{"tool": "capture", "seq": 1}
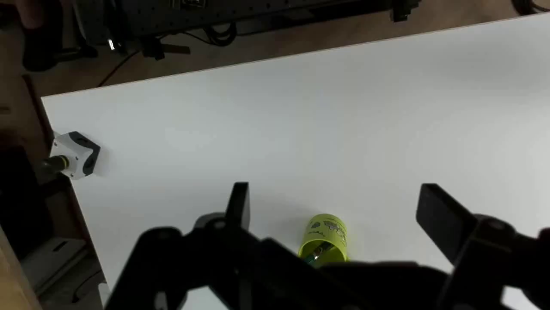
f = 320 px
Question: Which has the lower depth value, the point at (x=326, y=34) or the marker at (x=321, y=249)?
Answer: The marker at (x=321, y=249).

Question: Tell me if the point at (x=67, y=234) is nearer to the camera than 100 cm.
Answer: Nope.

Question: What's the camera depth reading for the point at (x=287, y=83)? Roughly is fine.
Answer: About 58 cm.

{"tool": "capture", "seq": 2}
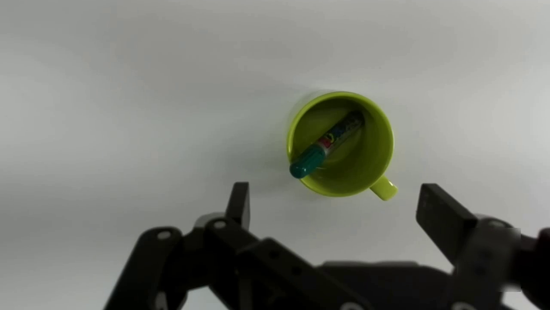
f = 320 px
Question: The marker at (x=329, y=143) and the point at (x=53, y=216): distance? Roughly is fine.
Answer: About 34 cm.

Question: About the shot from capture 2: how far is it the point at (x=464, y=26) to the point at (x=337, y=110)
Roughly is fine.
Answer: About 15 cm.

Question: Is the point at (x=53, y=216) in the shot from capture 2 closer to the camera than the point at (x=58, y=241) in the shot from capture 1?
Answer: Yep.

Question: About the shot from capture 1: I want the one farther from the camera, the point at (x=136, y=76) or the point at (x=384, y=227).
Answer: The point at (x=136, y=76).

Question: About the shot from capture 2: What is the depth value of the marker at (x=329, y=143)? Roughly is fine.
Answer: About 27 cm.

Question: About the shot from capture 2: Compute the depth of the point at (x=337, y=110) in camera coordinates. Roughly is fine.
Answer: About 33 cm.

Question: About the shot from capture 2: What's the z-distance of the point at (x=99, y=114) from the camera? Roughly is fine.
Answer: About 35 cm.

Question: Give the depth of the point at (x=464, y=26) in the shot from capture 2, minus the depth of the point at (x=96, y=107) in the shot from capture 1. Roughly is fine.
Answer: -38 cm.

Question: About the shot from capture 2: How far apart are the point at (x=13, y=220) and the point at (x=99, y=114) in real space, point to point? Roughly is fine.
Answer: About 17 cm.

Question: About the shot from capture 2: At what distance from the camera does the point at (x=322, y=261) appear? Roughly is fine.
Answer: About 38 cm.

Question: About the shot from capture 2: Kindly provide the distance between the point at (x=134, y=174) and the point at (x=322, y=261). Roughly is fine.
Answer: About 24 cm.

